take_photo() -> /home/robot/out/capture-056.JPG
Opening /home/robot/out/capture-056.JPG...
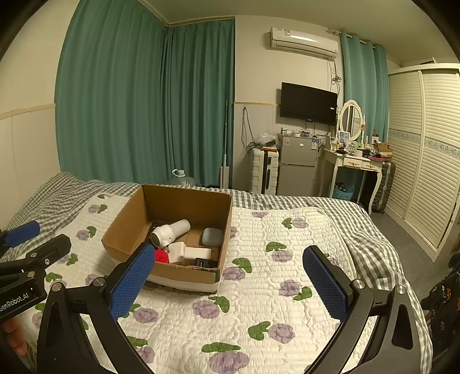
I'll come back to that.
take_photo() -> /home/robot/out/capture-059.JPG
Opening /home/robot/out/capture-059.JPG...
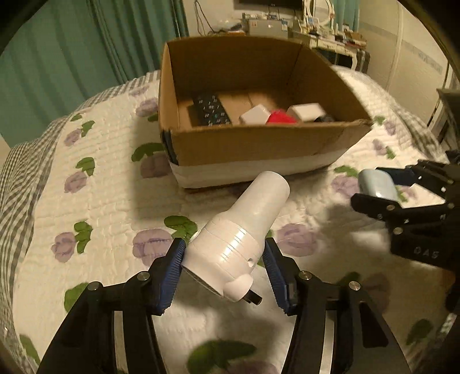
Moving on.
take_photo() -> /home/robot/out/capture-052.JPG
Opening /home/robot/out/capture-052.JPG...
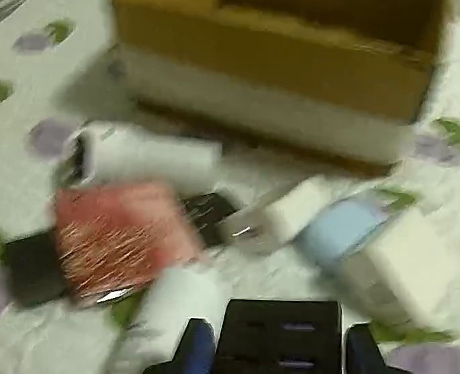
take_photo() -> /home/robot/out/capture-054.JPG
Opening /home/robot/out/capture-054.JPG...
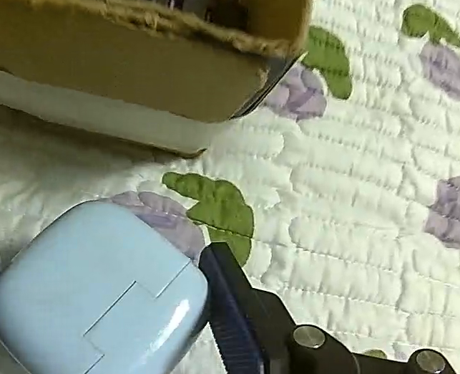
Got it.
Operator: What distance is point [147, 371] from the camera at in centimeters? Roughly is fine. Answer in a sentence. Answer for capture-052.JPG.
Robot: It's 9 cm away.
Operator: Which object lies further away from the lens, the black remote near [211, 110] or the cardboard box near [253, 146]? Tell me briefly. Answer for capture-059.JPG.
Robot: The black remote.
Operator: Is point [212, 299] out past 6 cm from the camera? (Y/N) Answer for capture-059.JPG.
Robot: Y
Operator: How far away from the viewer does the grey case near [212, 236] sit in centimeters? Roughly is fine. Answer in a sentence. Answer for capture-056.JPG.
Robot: I'd estimate 40 cm.
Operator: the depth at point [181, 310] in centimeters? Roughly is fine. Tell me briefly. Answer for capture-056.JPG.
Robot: Roughly 25 cm.
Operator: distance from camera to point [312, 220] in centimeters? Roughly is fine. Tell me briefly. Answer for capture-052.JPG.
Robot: About 23 cm.
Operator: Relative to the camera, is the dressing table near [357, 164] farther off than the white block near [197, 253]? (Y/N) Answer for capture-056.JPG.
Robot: Y
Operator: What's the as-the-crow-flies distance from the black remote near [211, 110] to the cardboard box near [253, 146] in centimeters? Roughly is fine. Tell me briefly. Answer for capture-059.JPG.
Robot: 13 cm or so.
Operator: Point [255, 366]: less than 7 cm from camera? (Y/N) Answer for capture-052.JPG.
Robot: N
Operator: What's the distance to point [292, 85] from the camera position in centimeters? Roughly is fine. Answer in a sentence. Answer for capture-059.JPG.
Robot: It's roughly 26 cm from the lens.
